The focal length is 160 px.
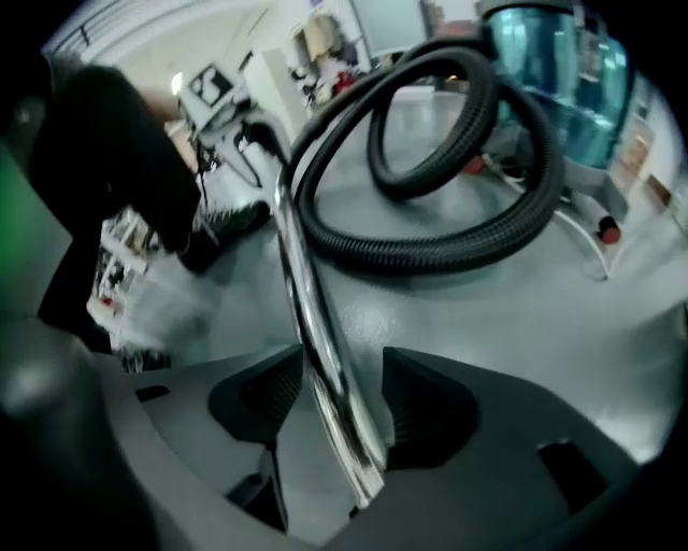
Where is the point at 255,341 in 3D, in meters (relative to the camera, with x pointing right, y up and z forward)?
(-0.108, -0.094, 0.185)

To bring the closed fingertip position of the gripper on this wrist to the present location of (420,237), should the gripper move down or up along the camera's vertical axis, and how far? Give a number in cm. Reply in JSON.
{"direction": "up", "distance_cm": 9.1}

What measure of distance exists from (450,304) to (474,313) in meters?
0.025

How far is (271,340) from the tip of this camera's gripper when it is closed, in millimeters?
109

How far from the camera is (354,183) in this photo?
0.299m

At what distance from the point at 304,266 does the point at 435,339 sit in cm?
14.4

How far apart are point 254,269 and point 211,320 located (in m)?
0.121

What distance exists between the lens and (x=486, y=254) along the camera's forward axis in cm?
12.6

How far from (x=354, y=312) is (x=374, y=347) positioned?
0.041 metres

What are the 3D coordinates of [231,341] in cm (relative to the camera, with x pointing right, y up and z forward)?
(-15.4, -10.5, 19.7)

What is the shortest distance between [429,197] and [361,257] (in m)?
0.151

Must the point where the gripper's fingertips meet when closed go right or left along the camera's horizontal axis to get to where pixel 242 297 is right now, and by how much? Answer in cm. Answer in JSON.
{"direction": "left", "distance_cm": 14.7}

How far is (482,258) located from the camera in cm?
12.8

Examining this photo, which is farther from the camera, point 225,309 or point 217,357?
point 225,309

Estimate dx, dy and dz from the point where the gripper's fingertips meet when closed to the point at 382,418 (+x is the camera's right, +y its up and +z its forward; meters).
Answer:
(0.043, -0.075, 0.002)

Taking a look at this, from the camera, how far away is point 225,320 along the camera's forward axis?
22.3 cm

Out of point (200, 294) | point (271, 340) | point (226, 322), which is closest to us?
point (271, 340)

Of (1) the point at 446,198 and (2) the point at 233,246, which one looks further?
(2) the point at 233,246

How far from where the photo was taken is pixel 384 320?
0.500 feet

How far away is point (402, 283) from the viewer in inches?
6.51

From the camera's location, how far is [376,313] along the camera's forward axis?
0.158m

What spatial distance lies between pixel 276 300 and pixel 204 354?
0.164 meters

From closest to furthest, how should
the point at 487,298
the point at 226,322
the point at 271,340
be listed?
the point at 487,298 → the point at 271,340 → the point at 226,322

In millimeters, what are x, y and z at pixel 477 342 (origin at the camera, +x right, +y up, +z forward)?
(121, -65, 111)

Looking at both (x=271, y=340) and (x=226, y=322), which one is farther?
(x=226, y=322)

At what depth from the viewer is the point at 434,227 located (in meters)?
0.188

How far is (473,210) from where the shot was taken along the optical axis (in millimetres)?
180
